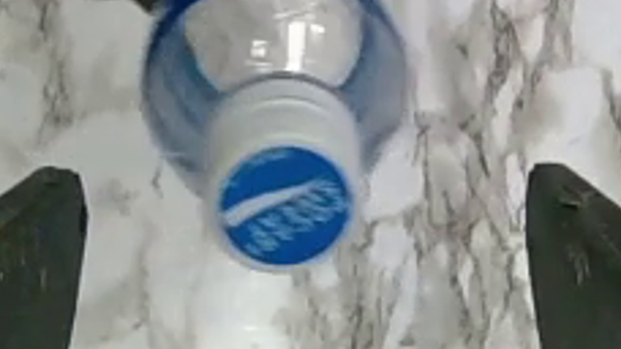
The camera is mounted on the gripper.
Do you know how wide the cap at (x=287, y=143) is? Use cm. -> 2.8 centimetres.
